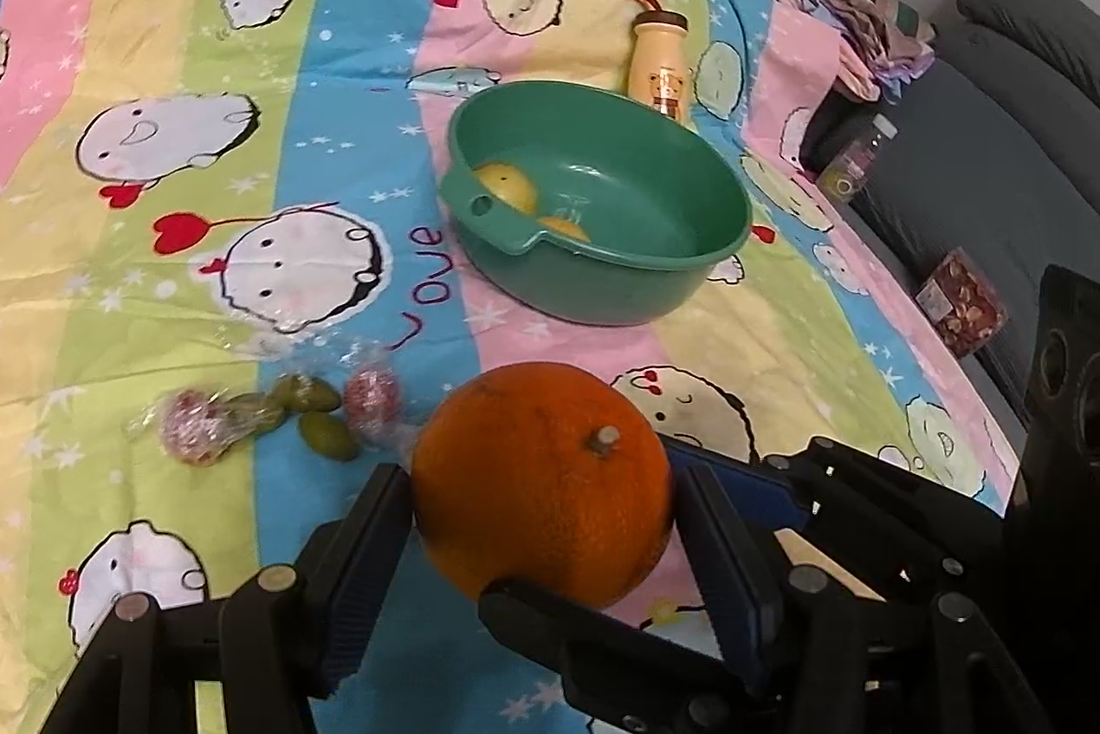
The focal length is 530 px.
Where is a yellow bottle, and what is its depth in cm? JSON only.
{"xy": [657, 83], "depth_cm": 52.1}
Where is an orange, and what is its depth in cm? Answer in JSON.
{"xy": [541, 478], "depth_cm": 10.2}
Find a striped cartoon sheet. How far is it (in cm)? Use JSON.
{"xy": [200, 103], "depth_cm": 36.1}
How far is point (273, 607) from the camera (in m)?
0.07
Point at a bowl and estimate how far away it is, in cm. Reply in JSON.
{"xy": [662, 209], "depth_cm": 41.8}
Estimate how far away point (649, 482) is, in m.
0.11
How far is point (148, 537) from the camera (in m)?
0.17
